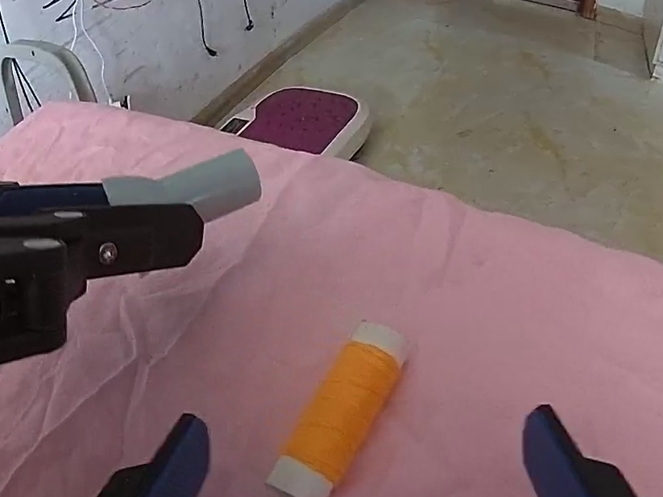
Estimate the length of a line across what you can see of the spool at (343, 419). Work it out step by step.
Real span: about 1.7 cm
Edge pixels: (311, 401), (367, 434)
Apparent span = sqrt((367 - 311)^2 + (434 - 401)^2) = 65 px
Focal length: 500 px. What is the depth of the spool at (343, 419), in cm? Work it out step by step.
Depth = focal length * real span / apparent span = 500 * 1.7 / 65 = 13.1 cm
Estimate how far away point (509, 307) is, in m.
0.16
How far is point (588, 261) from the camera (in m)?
0.17
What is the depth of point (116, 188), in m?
0.13
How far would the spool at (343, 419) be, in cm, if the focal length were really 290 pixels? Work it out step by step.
Depth = focal length * real span / apparent span = 290 * 1.7 / 65 = 7.6 cm
